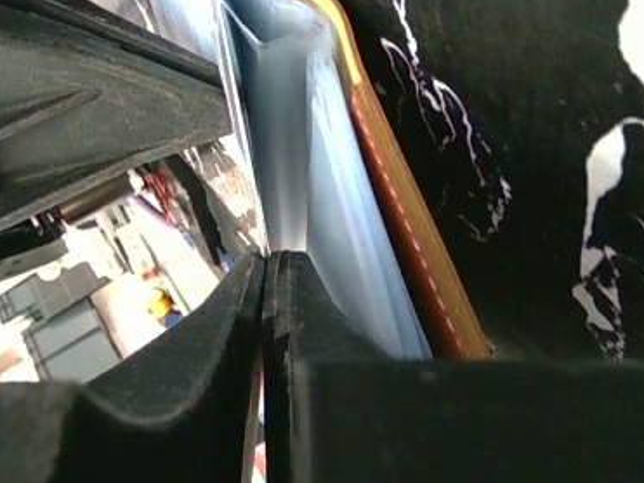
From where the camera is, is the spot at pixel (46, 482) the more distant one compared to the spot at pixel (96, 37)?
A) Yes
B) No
B
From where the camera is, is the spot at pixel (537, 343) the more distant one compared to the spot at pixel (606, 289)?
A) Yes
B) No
A
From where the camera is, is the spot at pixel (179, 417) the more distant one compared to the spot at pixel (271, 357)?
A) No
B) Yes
A
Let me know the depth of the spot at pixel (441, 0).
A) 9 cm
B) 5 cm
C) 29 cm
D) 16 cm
A
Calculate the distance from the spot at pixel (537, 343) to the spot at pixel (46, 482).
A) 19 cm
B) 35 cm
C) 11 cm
C
